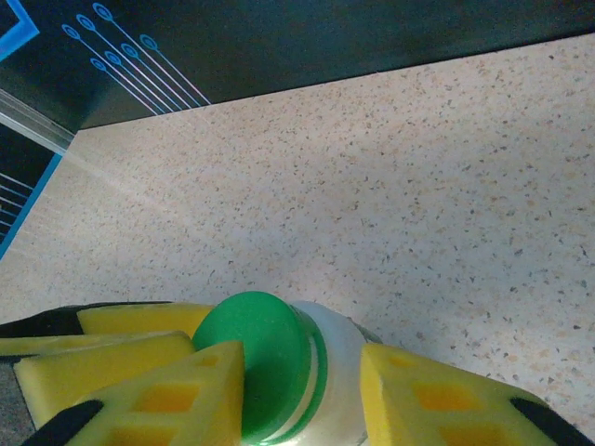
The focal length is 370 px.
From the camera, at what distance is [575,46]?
0.199 meters

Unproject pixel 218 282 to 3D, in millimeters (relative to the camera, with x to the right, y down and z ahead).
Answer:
(-61, 42, 274)

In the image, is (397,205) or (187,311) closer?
(187,311)

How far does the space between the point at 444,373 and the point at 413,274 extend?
4.99 inches

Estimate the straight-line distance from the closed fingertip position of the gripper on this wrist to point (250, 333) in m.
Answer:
0.016

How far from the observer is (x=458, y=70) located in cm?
23.6

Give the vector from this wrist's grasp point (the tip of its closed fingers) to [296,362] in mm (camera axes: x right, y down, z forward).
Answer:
(-2, -2, -6)

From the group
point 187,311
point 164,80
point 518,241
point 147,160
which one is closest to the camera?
point 187,311

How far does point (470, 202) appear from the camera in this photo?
194 millimetres

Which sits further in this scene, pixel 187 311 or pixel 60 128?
pixel 60 128

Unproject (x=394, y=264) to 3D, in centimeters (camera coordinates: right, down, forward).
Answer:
(5.3, 2.1, 20.3)

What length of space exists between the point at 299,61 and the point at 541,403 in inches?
11.45

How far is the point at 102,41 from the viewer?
36.6 centimetres

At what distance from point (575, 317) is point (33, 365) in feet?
0.608

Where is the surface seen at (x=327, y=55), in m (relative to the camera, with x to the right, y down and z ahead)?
(0.022, -0.133, 0.280)

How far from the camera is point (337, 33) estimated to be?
0.258 meters

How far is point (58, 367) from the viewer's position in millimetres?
79

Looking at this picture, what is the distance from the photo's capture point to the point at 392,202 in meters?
0.220

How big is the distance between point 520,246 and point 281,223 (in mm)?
151

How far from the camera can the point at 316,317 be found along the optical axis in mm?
110

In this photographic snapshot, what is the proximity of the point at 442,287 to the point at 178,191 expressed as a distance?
0.270 metres

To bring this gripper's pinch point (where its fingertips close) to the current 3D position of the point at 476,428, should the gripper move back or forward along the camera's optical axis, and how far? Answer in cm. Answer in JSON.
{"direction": "back", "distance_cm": 3.6}

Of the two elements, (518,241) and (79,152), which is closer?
(518,241)

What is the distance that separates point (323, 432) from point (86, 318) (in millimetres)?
108

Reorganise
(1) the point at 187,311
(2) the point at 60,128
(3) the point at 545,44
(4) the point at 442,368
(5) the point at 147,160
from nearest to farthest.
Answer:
(4) the point at 442,368 → (1) the point at 187,311 → (3) the point at 545,44 → (5) the point at 147,160 → (2) the point at 60,128

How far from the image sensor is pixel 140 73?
395mm

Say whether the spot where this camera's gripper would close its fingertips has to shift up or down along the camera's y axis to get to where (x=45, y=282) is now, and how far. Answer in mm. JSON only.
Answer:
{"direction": "down", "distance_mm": 34}
